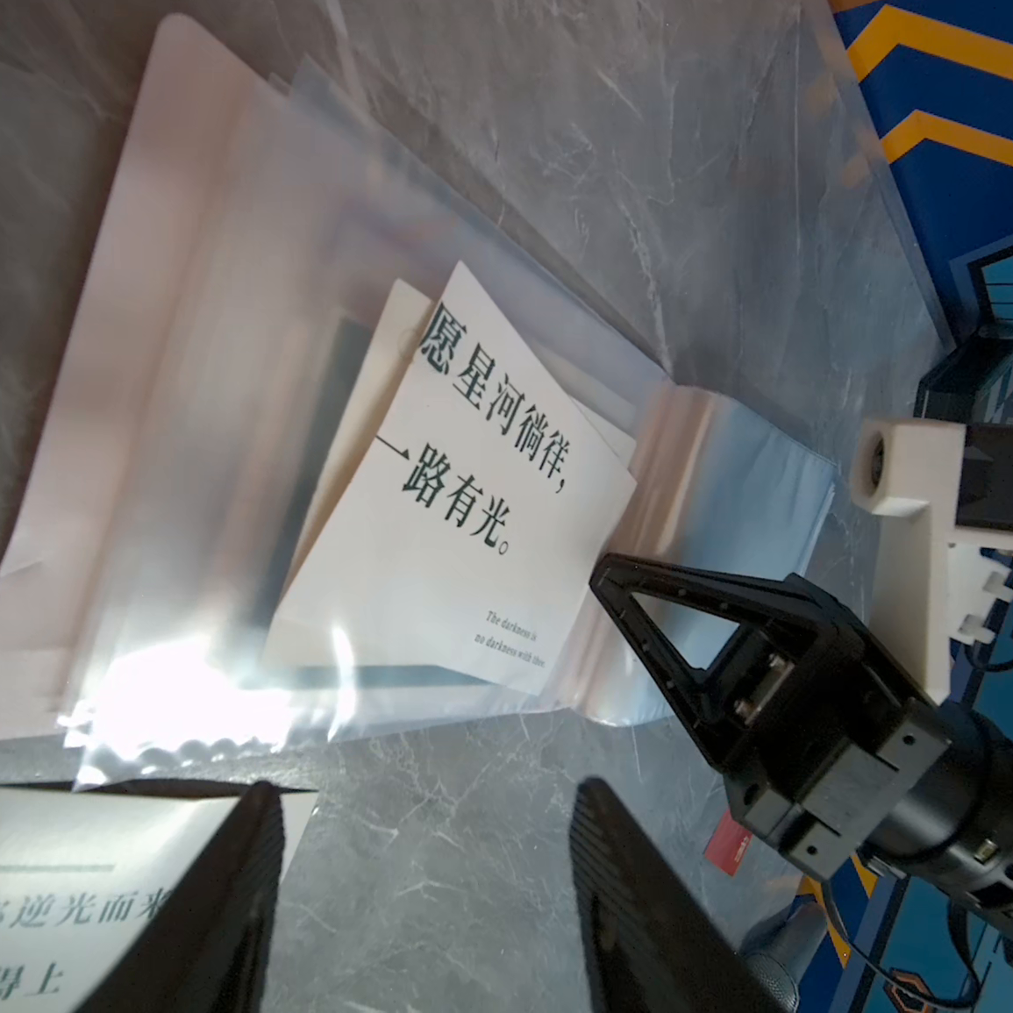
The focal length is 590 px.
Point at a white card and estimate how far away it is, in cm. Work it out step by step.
Position in the image: (482, 502)
Opposite edges: (401, 664), (551, 376)
Apparent size = √((551 − 401)² + (664 − 376)²) = 325 px
True size ≈ 9.5 cm
Depth = focal length × true size / apparent size = 590 × 9.5 / 325 = 17.2 cm
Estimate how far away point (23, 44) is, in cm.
10.6
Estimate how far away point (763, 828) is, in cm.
19.5
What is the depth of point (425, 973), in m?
0.251
